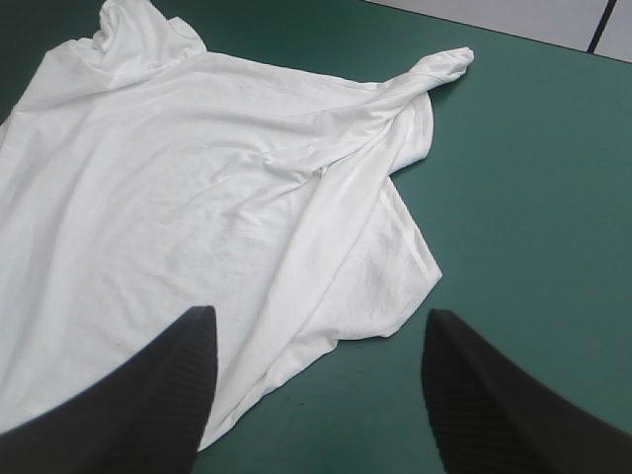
Can you tell how far the spot at (116, 444) is from the camera?

6.6 centimetres or so.

Guess how far the spot at (491, 128) is from the lens.

About 54.2 centimetres.

How far off is the spot at (532, 268) from whoever took this picture?

Depth: 47.0 centimetres.

